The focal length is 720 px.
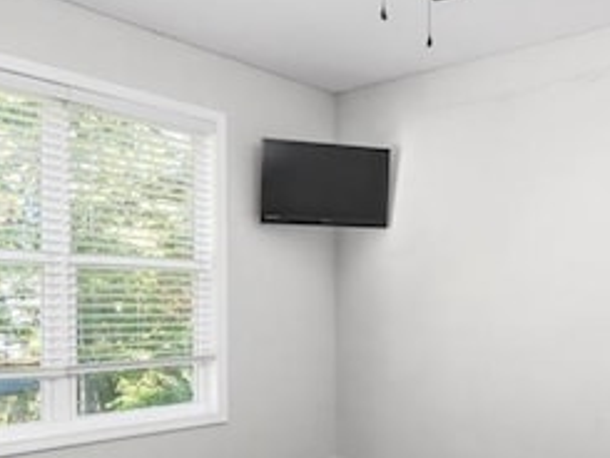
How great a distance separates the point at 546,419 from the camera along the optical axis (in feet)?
12.2

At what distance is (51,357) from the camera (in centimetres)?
369

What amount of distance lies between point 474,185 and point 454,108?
1.64 ft

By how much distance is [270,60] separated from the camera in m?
4.51

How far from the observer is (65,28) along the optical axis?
12.5 feet

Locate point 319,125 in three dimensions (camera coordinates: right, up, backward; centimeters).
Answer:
(13, 67, -500)

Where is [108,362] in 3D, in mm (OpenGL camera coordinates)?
(-987, -705, -3880)

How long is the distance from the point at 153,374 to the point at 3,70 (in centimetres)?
165

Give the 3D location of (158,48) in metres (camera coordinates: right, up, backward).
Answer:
(-0.74, 0.94, -4.17)

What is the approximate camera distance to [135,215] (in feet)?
13.4

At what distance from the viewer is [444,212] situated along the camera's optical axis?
14.3 ft

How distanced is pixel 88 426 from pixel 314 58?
2401 millimetres

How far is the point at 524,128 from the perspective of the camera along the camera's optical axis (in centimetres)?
402

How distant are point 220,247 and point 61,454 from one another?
1.40 meters

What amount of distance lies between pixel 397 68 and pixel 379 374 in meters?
1.92

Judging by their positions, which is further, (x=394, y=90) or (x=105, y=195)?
(x=394, y=90)

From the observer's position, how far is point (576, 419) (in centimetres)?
361

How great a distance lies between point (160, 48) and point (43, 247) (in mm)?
1252

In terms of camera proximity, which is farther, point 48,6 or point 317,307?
point 317,307

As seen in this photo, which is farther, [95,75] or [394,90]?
[394,90]

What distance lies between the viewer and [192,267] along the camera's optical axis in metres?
4.25
